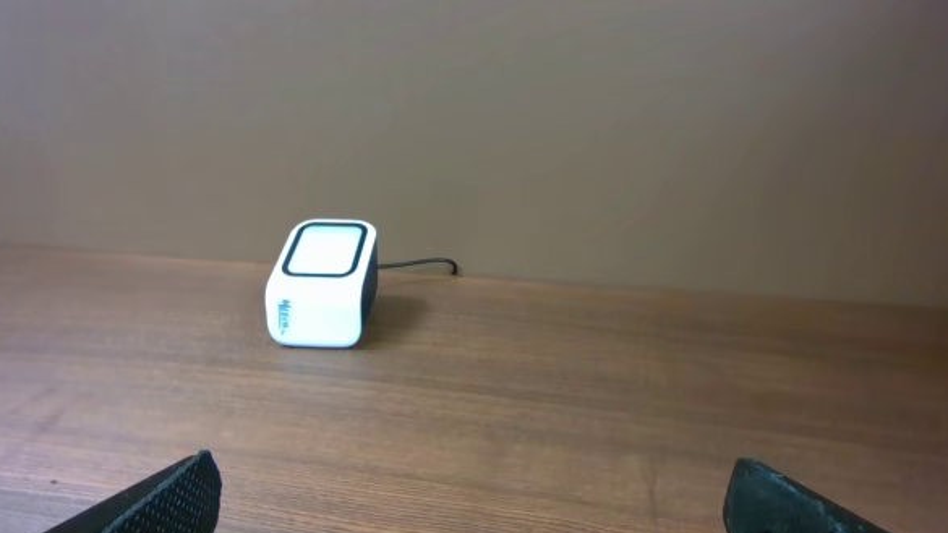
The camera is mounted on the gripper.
Current distance from fingertips to the white barcode scanner at (321, 289)? No need to be exact.
Answer:
410 millimeters
